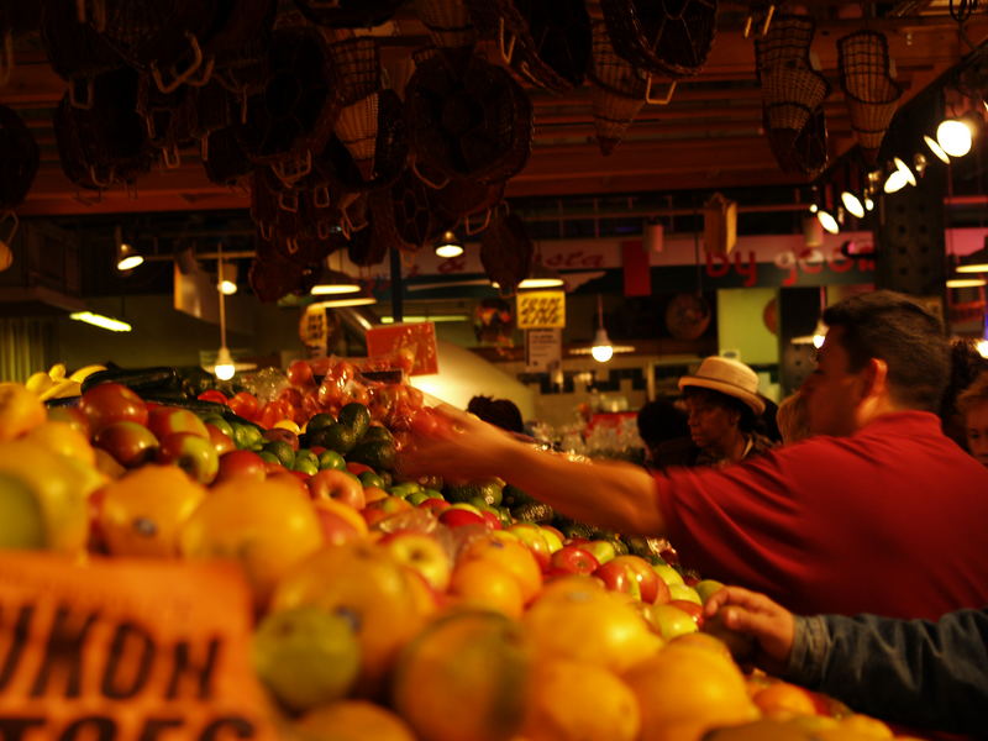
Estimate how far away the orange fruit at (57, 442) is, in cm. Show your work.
Endpoints: (27, 433), (95, 462)
True size: about 10.6 cm
Apparent size = sqrt((95 - 27)^2 + (462 - 433)^2) = 74 px
Focal length: about 960 px
Depth = focal length * true size / apparent size = 960 * 10.6 / 74 = 137.5 cm
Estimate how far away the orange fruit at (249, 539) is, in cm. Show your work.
Endpoints: (208, 492), (309, 557)
True size: about 12.6 cm
Apparent size = sqrt((309 - 208)^2 + (557 - 492)^2) = 120 px
Depth = focal length * true size / apparent size = 960 * 12.6 / 120 = 100.8 cm
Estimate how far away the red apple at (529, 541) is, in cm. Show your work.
Endpoints: (511, 525), (548, 566)
True size: about 12.9 cm
Apparent size = sqrt((548 - 511)^2 + (566 - 525)^2) = 55 px
Depth = focal length * true size / apparent size = 960 * 12.9 / 55 = 225.2 cm
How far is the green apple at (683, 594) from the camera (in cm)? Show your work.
Endpoints: (669, 591), (700, 597)
True size: about 7.6 cm
Apparent size = sqrt((700 - 669)^2 + (597 - 591)^2) = 32 px
Depth = focal length * true size / apparent size = 960 * 7.6 / 32 = 228.0 cm
